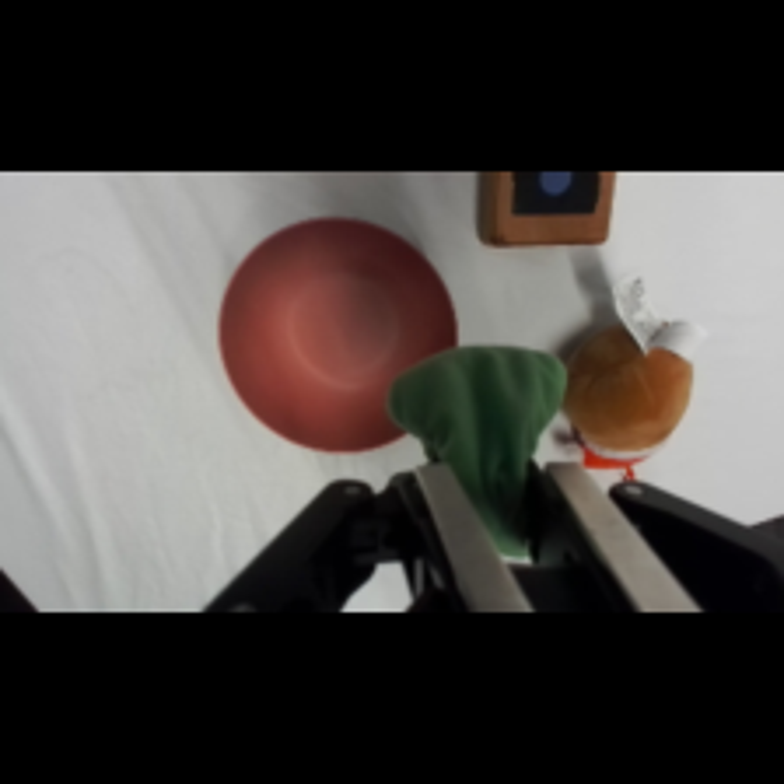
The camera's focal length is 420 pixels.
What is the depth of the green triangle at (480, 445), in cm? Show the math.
Actual size ≈ 4.2 cm
Opposite edges: (404, 430), (534, 457)
Apparent size = √((534 − 404)² + (457 − 430)²) = 133 px
Distance from the camera = focal length × actual size / apparent size = 420 × 4.2 / 133 = 13.3 cm
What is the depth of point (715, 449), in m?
0.403
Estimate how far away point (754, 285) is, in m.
0.353
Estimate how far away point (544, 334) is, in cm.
36.4
